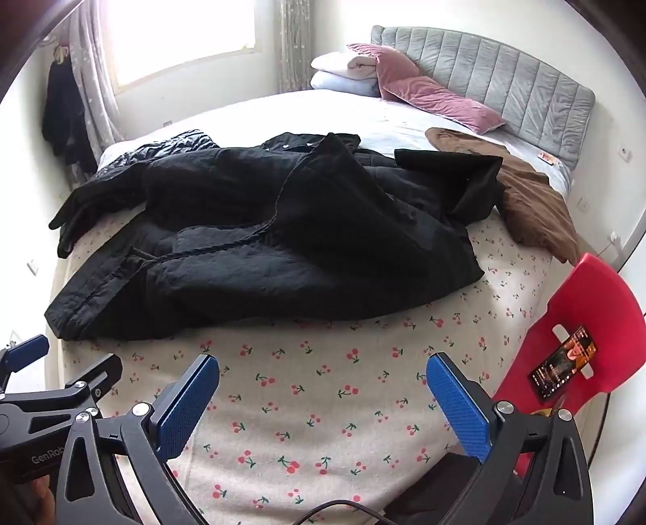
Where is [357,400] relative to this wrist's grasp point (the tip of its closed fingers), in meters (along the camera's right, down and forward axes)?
(0.033, 0.079, 0.095)

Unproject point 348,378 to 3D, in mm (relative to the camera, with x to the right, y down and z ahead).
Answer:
(26, 97, 239)

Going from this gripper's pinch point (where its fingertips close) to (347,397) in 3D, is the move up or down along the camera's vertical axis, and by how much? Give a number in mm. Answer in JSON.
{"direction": "down", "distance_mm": 76}

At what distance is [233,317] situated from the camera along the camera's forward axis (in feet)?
0.798

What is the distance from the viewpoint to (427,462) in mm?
178

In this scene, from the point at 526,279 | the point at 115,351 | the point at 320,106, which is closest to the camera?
the point at 115,351

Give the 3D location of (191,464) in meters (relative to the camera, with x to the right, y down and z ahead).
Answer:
(-0.125, 0.174, 0.166)

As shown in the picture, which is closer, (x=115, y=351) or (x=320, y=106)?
(x=115, y=351)

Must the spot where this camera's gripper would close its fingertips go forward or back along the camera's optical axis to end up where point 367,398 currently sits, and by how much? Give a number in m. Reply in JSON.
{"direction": "forward", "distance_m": 0.096}

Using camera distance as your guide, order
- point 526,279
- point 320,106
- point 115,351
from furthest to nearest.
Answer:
1. point 320,106
2. point 526,279
3. point 115,351

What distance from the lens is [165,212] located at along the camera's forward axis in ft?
1.266

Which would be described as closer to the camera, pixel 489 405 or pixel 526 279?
pixel 489 405

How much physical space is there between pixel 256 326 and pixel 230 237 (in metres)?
0.128

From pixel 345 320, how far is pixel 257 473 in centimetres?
19.0

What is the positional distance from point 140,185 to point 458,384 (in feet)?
1.898

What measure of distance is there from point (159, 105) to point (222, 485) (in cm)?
274.0

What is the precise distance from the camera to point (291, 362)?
0.248 metres

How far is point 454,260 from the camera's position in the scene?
27.8 centimetres

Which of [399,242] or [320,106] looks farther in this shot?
[320,106]

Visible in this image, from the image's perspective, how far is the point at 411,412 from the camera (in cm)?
21.4

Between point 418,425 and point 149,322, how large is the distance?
0.314 meters

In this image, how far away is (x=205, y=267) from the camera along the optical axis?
0.246 meters

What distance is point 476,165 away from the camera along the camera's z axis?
0.350 m

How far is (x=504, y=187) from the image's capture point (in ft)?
1.406

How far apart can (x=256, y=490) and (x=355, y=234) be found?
0.267m

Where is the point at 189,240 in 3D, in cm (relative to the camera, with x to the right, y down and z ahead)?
(-17.6, -5.6, 29.4)

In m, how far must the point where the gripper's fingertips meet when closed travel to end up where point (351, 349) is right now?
0.139
